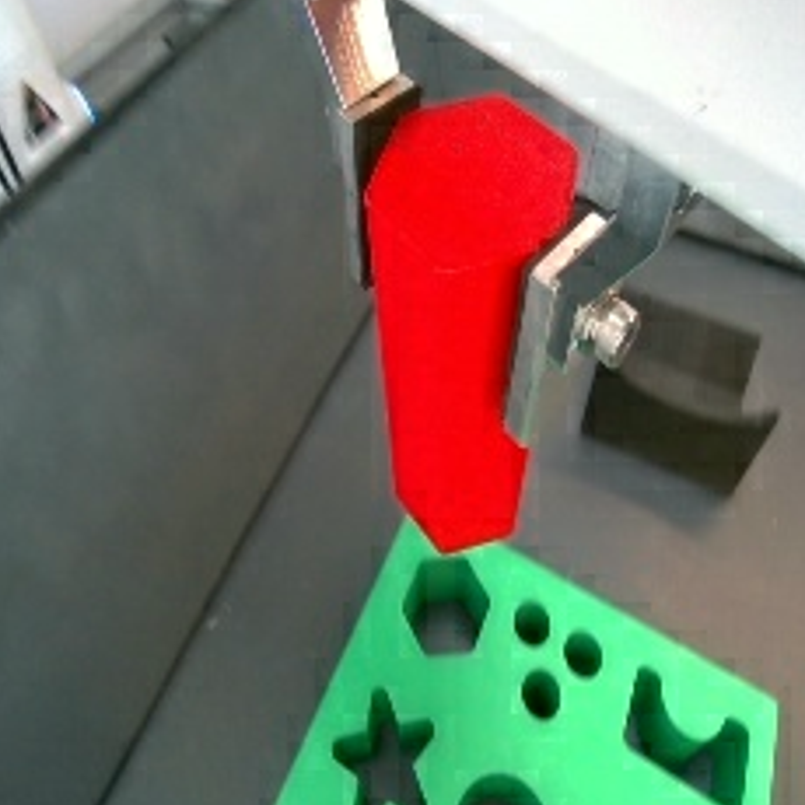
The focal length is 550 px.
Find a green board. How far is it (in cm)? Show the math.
Pixel: (624, 754)
Opposite edges: (323, 701), (771, 701)
Apparent span = 771 - 323 = 448 px
True span ≈ 25.1 cm
Depth = focal length × true span / apparent span = 550 × 25.1 / 448 = 30.8 cm
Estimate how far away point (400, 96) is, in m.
0.13
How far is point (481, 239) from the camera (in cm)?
11.7
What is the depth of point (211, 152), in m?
0.42
